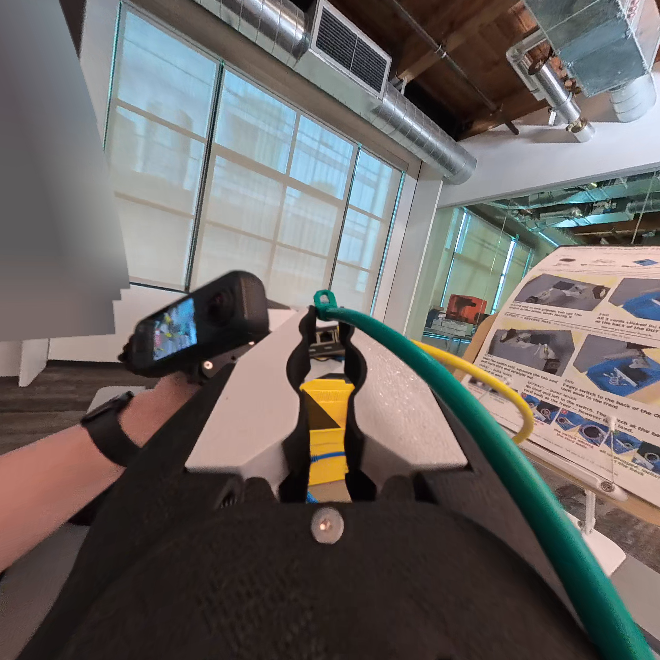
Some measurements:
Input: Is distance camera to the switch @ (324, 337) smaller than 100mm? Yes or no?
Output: No.
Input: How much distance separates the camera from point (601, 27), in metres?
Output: 1.524m.
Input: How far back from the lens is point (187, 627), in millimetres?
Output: 39mm.
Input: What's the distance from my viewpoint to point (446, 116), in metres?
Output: 3.289m.
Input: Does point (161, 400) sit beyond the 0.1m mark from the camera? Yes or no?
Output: Yes.
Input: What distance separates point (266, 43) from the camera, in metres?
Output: 2.009m.
